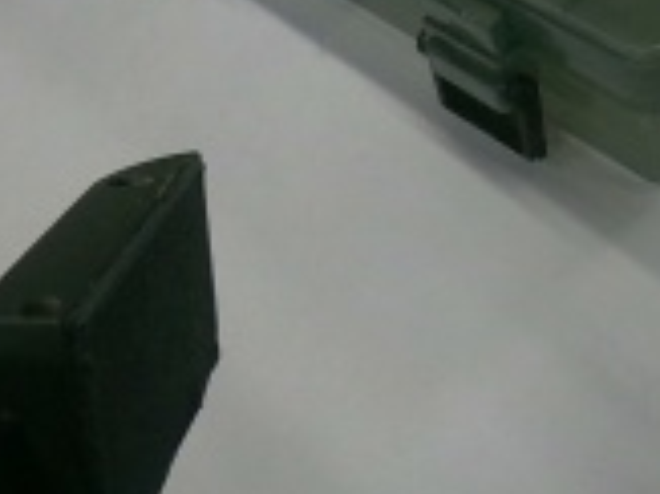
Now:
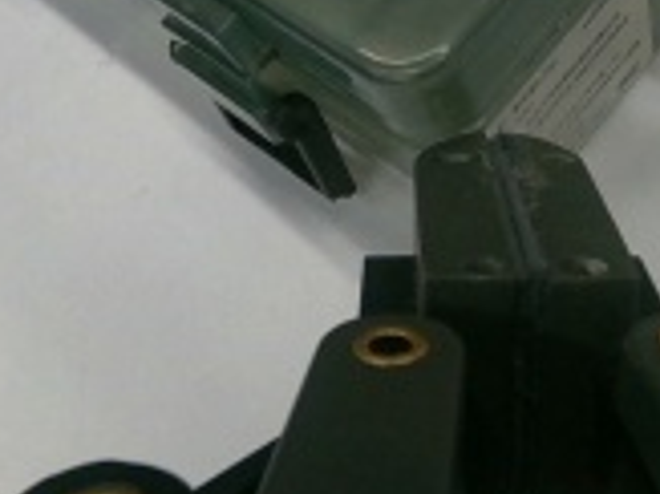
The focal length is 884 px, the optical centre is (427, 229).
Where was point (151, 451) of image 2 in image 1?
[386, 348]
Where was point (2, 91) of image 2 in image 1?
[230, 75]
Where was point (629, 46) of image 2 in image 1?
out of view
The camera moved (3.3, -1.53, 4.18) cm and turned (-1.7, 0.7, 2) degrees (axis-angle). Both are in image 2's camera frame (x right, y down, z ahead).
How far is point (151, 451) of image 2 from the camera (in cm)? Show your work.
In image 1: (386, 348)
Lens distortion: small
Without the rotation = (386, 348) rotated by (1.7, -0.7, -2) degrees = (379, 323)
Parallax in x = 379 − 151 = 228 px
Pixels from centre = 379 − 427 = -48 px
Depth = (focal length × move right − pixels from centre × move ahead) ÷ parallax = (884 × 3.3 − (-48) × 4.18) ÷ 228 = (2917.2 − (-200.64)) ÷ 228 = 3117.84 ÷ 228 = 13.7 cm
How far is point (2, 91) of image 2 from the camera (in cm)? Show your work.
In image 1: (230, 75)
Lens distortion: small
Without the rotation = (230, 75) rotated by (1.7, -0.7, -2) degrees = (212, 55)
Parallax in x = 212 − 2 = 210 px
Pixels from centre = 212 − 427 = -215 px
Depth = (focal length × move right − pixels from centre × move ahead) ÷ parallax = (884 × 3.3 − (-215) × 4.18) ÷ 210 = (2917.2 − (-898.7)) ÷ 210 = 3815.9 ÷ 210 = 18.2 cm
